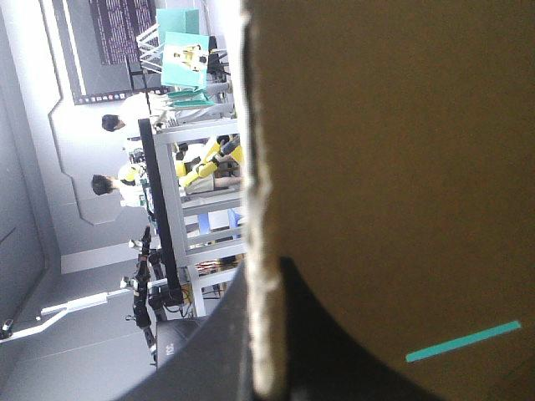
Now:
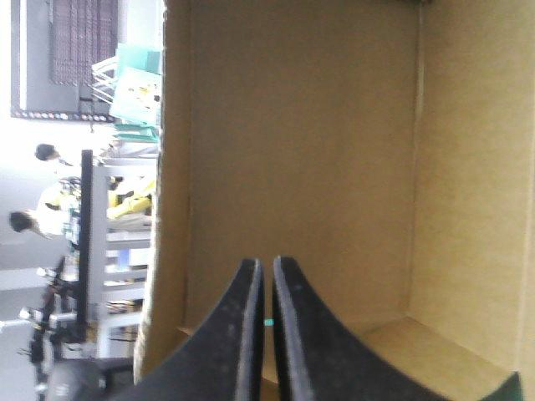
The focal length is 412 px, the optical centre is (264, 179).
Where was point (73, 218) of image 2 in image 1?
[146, 189]
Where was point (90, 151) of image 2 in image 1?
[147, 120]
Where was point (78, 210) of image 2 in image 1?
[148, 180]
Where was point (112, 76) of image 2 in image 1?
[156, 44]
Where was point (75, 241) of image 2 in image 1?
[151, 210]
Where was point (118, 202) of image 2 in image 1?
[187, 170]
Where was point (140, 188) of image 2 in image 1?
[205, 153]
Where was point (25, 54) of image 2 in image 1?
[74, 42]
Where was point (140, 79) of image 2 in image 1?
[182, 43]
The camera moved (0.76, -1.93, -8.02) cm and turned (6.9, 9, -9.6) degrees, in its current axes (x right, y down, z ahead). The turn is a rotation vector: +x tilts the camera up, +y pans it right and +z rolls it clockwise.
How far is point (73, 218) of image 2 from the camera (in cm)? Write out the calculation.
Same point in image 1: (146, 189)
Lens distortion: small
Corrected for the turn = (146, 189) rotated by (-6.9, -9, 9.6) degrees = (67, 214)
Shift in x = 67 − 73 = -6 px, too small to triangulate
Depth ≈ 190.5 cm
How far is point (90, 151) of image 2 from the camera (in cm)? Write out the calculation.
Same point in image 1: (147, 120)
Lens distortion: small
Corrected for the turn = (147, 120) rotated by (-6.9, -9, 9.6) degrees = (84, 143)
Shift in y = 143 − 151 = -8 px, too small to triangulate
Depth ≈ 173.6 cm
